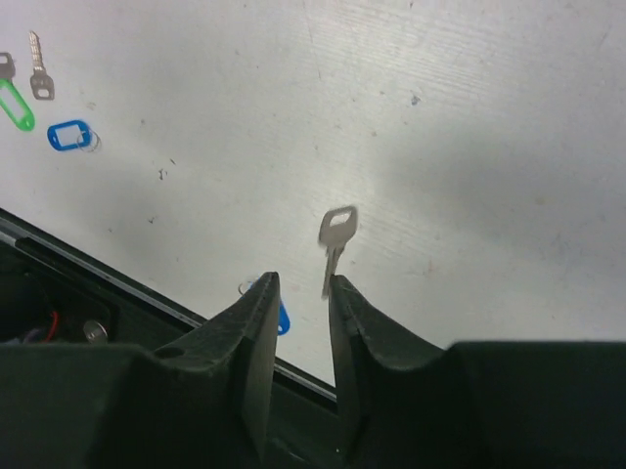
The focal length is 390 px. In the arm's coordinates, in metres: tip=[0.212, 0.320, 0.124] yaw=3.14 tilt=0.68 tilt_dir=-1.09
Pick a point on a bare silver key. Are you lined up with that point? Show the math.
Bare silver key: pixel (335, 234)
Spot straight below the gripper: (369, 214)
Error right in the image: about -0.023 m
Error up in the image: about -0.016 m
Image right, in the arm's axes = (cos(yaw), sin(yaw)) = (cos(3.14), sin(3.14)) = (-1.000, 0.002)
Image up, in the arm's axes = (-sin(yaw), cos(yaw)) = (-0.002, -1.000)
Move = error right * image right + error up * image up = -0.023 * (-1.000, 0.002) + (-0.016) * (-0.002, -1.000) = (0.023, 0.016) m
Target = tip + move = (0.212, 0.320) + (0.023, 0.016) = (0.235, 0.336) m
Length of the move = sqrt(0.023^2 + 0.016^2) = 0.028 m
Lined up (within 0.02 m)? 0.028 >= 0.02, so no
